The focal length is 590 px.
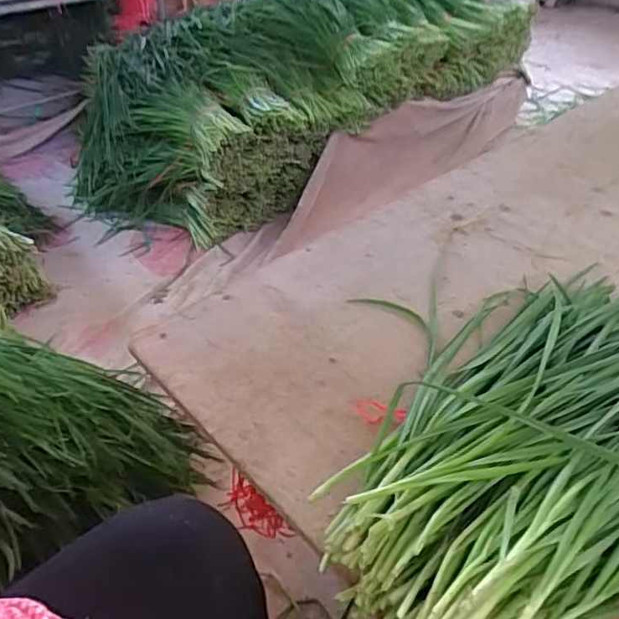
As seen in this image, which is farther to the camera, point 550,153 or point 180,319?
point 550,153

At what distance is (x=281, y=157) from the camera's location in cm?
127.9

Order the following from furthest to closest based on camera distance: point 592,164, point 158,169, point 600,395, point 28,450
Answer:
1. point 158,169
2. point 592,164
3. point 28,450
4. point 600,395

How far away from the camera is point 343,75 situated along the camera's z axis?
1.309m

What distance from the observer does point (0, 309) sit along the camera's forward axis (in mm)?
1075

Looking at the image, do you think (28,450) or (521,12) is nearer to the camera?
(28,450)

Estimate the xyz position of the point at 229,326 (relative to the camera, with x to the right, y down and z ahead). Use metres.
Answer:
(-0.078, 0.016, 0.571)

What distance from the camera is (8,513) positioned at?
59.9 centimetres

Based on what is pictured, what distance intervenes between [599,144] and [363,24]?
25.03 inches

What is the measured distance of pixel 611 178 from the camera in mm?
782

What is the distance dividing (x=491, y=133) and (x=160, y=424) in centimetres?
124.5

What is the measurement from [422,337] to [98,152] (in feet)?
4.013

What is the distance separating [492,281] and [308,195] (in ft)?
2.616

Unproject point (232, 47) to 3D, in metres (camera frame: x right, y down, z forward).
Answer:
(-0.173, -0.589, 1.304)

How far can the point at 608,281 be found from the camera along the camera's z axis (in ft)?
2.027

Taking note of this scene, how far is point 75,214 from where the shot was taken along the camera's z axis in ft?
4.567

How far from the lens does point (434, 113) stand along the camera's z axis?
57.28 inches

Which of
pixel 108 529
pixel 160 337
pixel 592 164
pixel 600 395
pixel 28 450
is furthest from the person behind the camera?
pixel 592 164

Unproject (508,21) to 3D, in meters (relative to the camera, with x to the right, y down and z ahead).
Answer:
(0.490, -0.709, 1.449)

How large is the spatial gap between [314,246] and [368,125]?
2.630ft

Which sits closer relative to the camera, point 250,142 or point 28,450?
point 28,450

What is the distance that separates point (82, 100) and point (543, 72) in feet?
4.900

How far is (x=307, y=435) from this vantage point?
1.572ft
